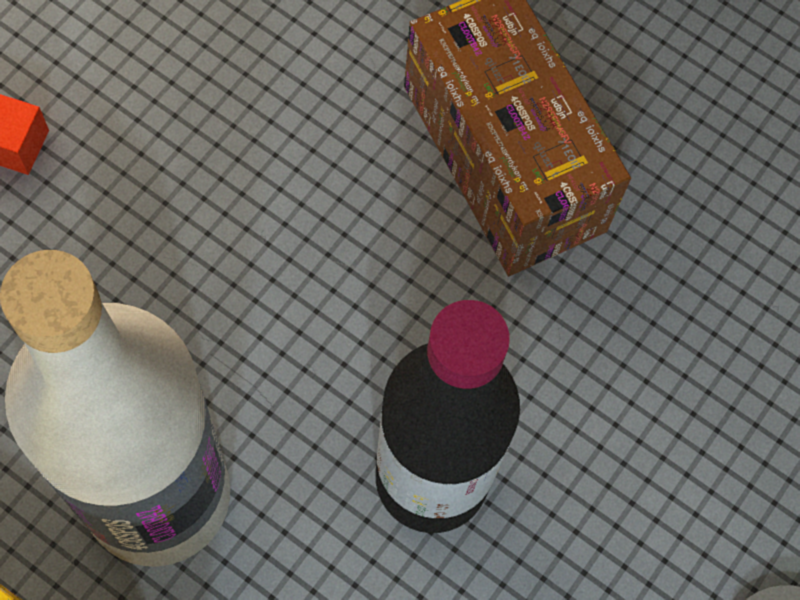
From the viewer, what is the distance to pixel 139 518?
626 mm

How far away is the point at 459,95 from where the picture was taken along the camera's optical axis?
0.75m

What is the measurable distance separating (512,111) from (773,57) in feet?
0.65

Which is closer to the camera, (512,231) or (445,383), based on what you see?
(445,383)

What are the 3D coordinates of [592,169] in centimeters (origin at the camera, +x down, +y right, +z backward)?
(-6.7, 9.9, -74.2)

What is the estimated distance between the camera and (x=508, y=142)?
2.445 feet

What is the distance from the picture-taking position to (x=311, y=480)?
75.6cm

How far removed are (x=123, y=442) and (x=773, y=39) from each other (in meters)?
0.50

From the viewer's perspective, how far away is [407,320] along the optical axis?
2.586 ft

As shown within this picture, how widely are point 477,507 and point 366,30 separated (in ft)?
0.96

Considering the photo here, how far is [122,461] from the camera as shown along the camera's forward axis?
55.5cm

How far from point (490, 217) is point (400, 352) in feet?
0.29

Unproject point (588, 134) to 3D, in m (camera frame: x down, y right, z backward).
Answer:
(-0.086, 0.097, -0.749)

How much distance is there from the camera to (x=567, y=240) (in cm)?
78.8

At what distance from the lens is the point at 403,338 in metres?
0.79

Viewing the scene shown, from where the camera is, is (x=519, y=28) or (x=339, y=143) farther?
(x=339, y=143)

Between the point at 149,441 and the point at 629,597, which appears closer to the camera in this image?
the point at 149,441
